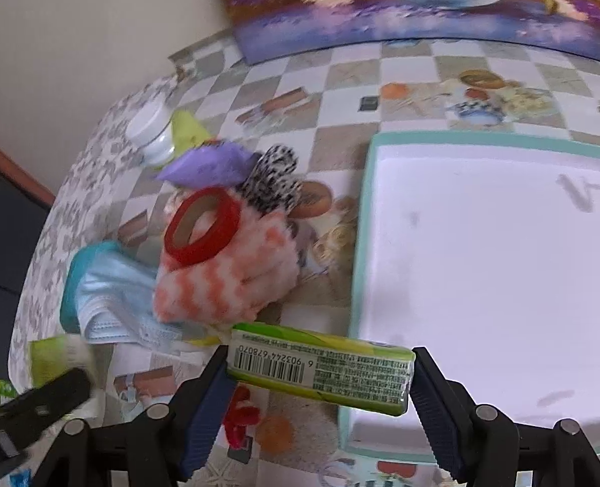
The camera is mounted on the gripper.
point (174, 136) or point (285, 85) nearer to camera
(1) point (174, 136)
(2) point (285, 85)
1
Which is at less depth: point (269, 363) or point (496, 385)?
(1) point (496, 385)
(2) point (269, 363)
2
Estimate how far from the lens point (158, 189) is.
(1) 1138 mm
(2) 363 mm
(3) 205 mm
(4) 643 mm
2
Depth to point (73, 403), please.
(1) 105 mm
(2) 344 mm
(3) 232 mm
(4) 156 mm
1
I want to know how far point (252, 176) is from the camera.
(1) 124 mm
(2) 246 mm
2
